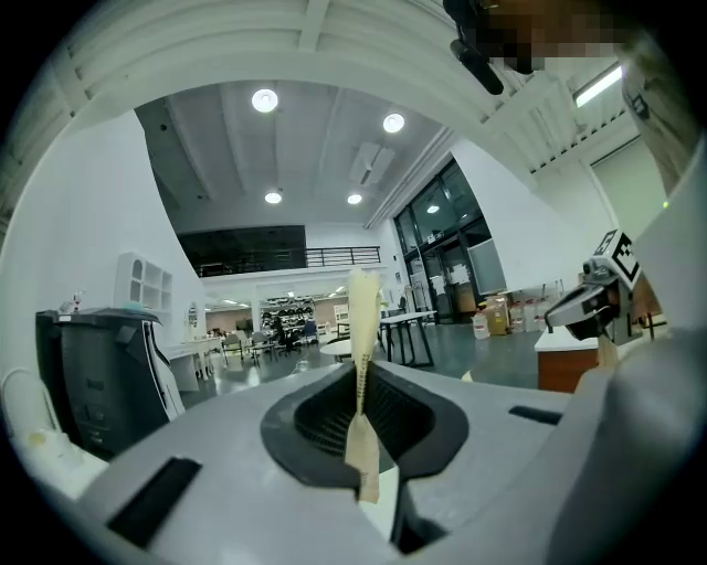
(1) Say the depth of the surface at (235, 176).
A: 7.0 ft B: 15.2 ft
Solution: B
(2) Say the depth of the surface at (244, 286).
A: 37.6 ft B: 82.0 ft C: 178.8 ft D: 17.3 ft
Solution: D
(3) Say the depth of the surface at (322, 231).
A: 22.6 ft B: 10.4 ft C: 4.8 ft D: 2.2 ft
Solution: A
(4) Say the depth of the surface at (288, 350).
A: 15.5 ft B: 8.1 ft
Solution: A
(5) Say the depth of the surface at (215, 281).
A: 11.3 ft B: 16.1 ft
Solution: B
